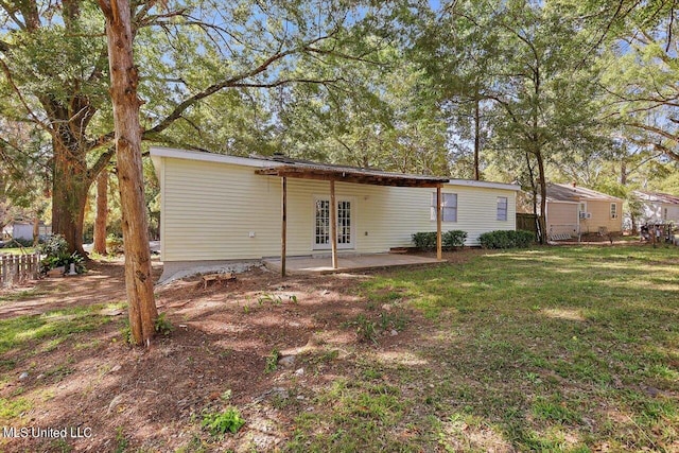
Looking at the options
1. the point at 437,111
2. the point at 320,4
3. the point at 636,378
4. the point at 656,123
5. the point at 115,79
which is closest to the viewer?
the point at 636,378

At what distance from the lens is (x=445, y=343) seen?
3.70m

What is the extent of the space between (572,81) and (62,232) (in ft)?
66.9

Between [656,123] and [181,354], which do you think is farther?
[656,123]

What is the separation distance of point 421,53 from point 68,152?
8365 millimetres

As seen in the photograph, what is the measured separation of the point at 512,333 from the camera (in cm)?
390

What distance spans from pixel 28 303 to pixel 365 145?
60.5 feet

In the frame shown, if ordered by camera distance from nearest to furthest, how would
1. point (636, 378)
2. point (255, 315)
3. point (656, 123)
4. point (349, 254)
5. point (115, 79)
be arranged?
point (636, 378) → point (115, 79) → point (255, 315) → point (349, 254) → point (656, 123)

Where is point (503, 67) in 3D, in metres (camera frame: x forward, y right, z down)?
(14.34, 7.56, -7.34)

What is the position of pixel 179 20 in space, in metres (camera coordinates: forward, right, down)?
(9.94, -5.10, -6.58)

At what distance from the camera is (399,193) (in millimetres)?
11484

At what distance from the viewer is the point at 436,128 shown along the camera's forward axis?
1822cm

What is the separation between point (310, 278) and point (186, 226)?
3620 millimetres

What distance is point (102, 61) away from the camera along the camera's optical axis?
7477 mm

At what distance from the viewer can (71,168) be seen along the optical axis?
822cm

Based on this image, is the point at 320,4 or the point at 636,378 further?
the point at 320,4

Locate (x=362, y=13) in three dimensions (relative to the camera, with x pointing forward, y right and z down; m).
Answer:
(7.99, 0.59, -5.48)

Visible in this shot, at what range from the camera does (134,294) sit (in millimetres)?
3580

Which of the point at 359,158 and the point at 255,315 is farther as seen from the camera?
the point at 359,158

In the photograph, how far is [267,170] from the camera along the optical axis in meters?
7.87

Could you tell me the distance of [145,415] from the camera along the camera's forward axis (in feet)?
8.32

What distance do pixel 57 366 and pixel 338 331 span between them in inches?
126

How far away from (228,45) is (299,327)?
10.2 metres
